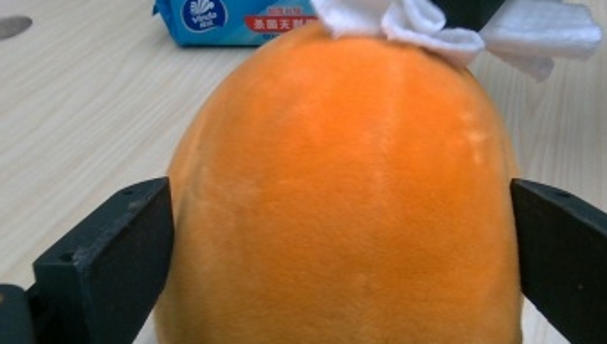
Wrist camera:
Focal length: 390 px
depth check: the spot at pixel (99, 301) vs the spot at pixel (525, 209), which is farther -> The spot at pixel (525, 209)
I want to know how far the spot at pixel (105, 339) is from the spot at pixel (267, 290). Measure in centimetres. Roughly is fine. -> 3 cm
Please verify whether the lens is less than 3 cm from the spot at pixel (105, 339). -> No
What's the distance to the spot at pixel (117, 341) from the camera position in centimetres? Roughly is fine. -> 7 cm
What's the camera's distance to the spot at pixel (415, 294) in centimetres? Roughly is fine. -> 7 cm
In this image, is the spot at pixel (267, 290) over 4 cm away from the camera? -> Yes
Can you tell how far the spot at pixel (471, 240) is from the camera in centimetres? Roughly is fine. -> 8 cm
